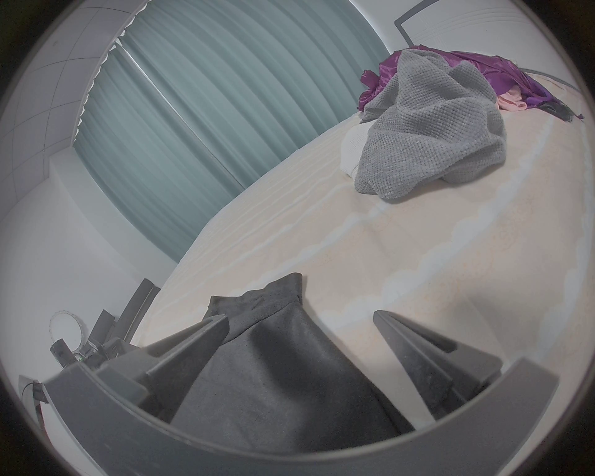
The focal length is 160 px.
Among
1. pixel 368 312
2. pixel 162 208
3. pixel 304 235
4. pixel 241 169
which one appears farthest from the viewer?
pixel 162 208

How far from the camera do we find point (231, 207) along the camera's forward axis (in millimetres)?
810

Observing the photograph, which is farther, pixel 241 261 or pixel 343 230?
pixel 241 261

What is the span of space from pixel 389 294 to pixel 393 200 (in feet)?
0.291

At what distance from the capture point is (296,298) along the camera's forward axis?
0.120 m

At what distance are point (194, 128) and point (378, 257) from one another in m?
1.589

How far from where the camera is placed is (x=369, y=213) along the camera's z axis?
0.462ft

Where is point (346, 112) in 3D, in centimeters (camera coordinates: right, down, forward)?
(37.9, -96.2, 101.2)

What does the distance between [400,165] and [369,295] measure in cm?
10.8

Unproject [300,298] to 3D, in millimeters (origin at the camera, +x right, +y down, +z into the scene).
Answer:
(2, 47, 119)

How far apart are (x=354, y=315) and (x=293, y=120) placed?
1.338 metres

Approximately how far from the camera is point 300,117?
103.3 cm

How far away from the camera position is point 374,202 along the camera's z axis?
5.74 inches

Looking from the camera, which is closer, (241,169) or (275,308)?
(275,308)

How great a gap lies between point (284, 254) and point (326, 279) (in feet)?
0.232

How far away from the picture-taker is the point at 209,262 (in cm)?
35.5

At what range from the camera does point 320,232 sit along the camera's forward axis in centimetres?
16.7

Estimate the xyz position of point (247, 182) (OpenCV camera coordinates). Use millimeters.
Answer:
(-442, -490, 1338)

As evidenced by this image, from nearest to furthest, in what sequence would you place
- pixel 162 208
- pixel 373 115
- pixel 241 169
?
pixel 373 115
pixel 241 169
pixel 162 208

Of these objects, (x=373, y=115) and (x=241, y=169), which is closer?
(x=373, y=115)

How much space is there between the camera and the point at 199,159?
120.3 cm

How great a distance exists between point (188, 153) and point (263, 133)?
0.718 meters

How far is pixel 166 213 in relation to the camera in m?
1.542
